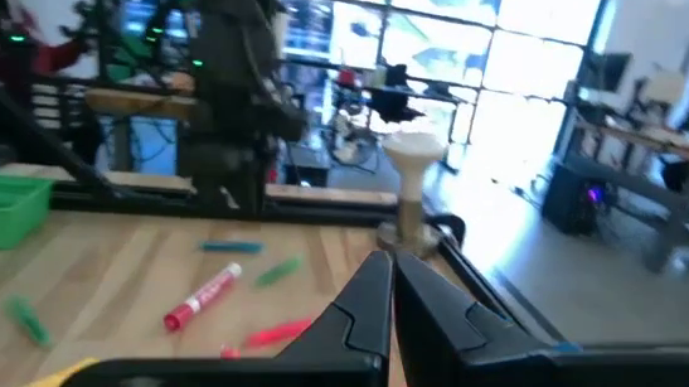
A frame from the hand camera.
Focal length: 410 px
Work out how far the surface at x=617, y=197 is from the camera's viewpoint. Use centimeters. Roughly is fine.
around 321 centimeters
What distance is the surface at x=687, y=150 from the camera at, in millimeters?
around 2514 millimeters
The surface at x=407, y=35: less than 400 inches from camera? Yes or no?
yes
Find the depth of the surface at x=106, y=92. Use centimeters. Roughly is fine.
around 153 centimeters
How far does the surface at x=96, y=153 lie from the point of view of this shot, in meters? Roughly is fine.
around 1.62 meters
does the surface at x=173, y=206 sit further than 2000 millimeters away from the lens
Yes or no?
no
